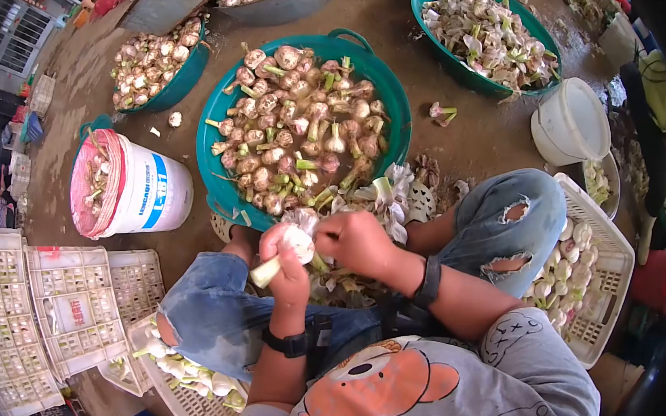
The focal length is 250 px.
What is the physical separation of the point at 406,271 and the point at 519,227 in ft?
0.608

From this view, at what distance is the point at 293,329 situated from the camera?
1.034 ft

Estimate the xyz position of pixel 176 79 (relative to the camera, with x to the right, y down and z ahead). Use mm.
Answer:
(-538, -456, 657)

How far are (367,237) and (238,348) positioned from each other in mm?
271

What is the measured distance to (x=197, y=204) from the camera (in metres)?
0.759

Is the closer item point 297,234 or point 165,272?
point 297,234

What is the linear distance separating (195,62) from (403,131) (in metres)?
0.752

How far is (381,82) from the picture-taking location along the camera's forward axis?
0.577 m

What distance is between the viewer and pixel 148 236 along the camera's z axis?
2.599 feet

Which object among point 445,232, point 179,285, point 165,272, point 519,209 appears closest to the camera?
point 519,209

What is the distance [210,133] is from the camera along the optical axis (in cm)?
61.3

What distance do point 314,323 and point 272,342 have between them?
0.236 feet

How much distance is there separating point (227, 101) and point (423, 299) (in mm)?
684

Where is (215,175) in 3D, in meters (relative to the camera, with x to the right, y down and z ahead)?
(-0.307, -0.086, 0.597)

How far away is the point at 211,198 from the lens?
1.819 ft

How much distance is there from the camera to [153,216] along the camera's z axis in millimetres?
605

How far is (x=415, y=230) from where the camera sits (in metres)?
0.552

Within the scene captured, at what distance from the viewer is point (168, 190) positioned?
25.12 inches

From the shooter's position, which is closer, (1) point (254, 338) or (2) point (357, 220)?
(2) point (357, 220)

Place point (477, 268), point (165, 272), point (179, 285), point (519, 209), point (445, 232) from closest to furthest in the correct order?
point (519, 209)
point (477, 268)
point (179, 285)
point (445, 232)
point (165, 272)

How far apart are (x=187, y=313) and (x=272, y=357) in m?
0.154

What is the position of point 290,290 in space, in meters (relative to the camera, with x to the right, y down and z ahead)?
(-0.053, 0.107, 0.305)
